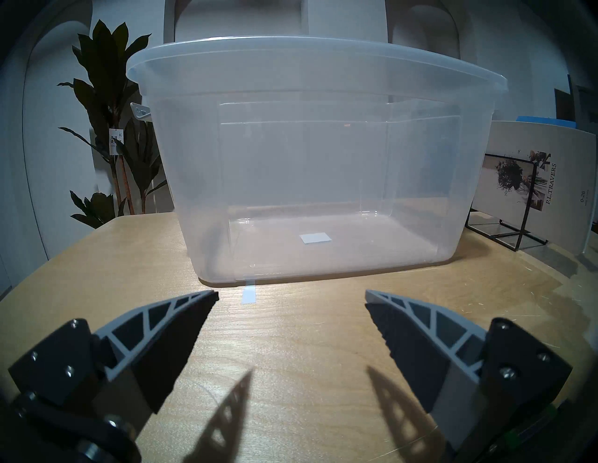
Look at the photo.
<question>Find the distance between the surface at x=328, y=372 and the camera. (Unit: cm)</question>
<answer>15.2 cm</answer>
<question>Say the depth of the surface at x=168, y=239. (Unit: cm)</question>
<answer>38.6 cm</answer>
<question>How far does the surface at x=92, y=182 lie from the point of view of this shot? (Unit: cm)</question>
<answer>130.2 cm</answer>
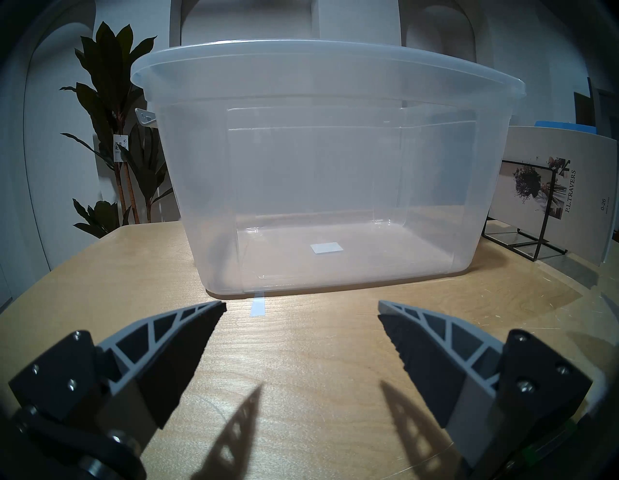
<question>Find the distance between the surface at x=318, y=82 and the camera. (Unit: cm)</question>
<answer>17.1 cm</answer>
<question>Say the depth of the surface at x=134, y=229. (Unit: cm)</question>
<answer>49.4 cm</answer>
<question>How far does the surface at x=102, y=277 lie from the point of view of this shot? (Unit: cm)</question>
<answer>29.4 cm</answer>
